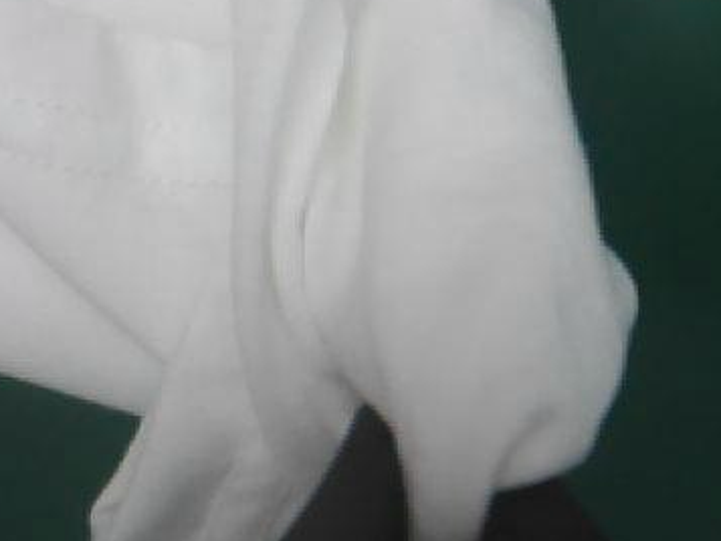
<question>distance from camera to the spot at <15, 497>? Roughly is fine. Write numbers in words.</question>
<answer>twenty-two centimetres</answer>
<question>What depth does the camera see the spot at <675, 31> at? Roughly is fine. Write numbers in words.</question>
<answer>fourteen centimetres</answer>
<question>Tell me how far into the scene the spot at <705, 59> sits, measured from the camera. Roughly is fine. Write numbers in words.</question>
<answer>fourteen centimetres</answer>
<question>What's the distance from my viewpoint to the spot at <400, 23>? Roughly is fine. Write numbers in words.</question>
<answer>fourteen centimetres</answer>
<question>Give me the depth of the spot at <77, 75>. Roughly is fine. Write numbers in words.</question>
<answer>seventeen centimetres</answer>
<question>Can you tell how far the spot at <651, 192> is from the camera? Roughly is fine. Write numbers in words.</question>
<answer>fifteen centimetres</answer>
